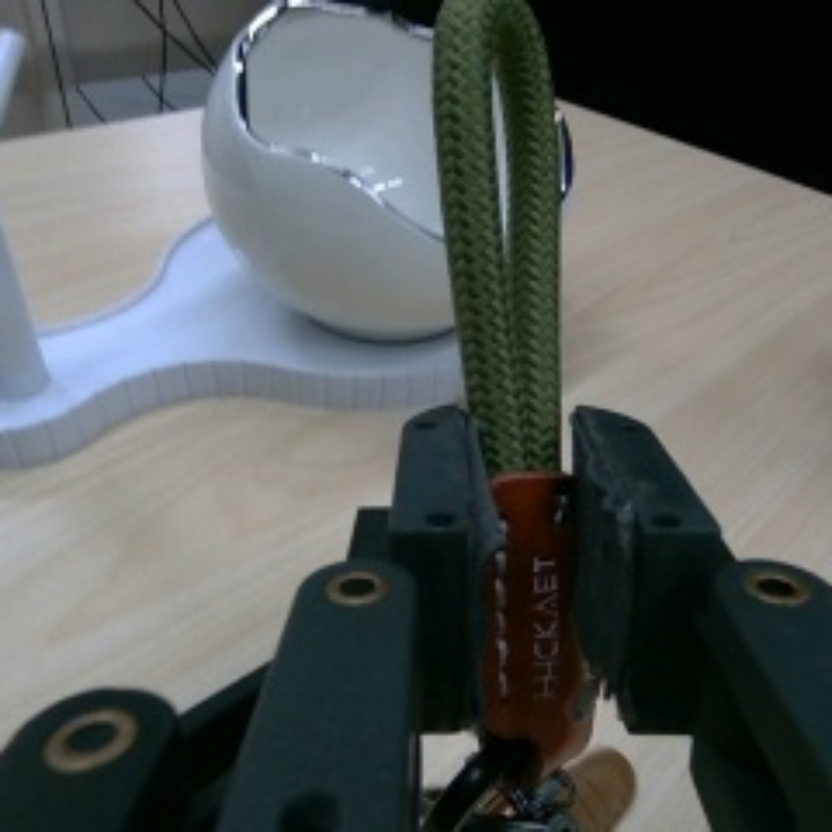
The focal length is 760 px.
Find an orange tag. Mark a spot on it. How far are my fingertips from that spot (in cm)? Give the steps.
Where the fingertips would meet: pixel (524, 466), depth ≈ 11.4 cm
Orange tag: pixel (535, 674), depth ≈ 9.1 cm
Ahead = object depth - fingertip depth = 9.1 - 11.4 = -2.3 cm
Right of the fingertips ≈ 0.0 cm
Down from the fingertips ≈ 2.4 cm
Straight-line distance = √(ahead² + right² + down²) = √((-2.3)² + 0.0² + 2.4²) = 3.3 cm
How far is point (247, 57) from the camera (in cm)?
25.4
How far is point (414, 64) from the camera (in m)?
0.303
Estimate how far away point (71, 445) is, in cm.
24.5
